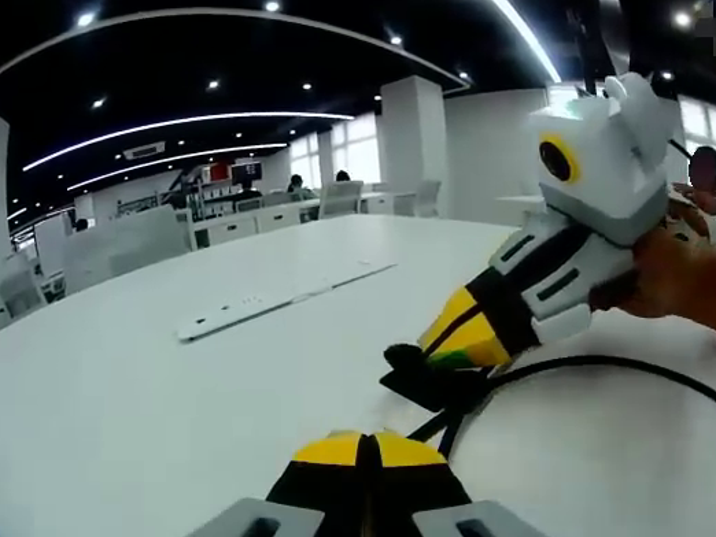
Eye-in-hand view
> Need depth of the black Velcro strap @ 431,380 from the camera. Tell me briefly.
Its depth is about 16.1 cm.
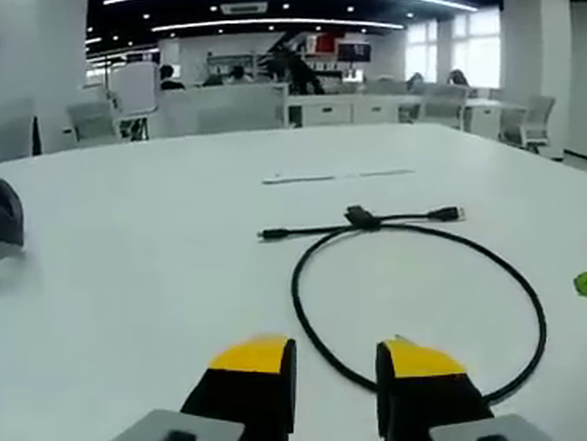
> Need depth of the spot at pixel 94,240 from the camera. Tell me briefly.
Its depth is about 38.0 cm.
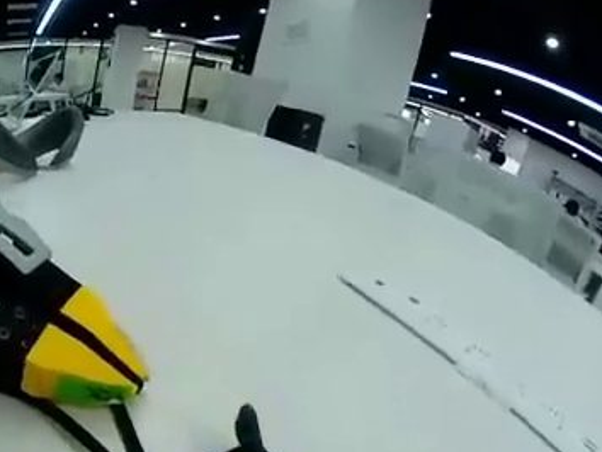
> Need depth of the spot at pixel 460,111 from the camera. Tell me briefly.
Its depth is about 541.0 cm.
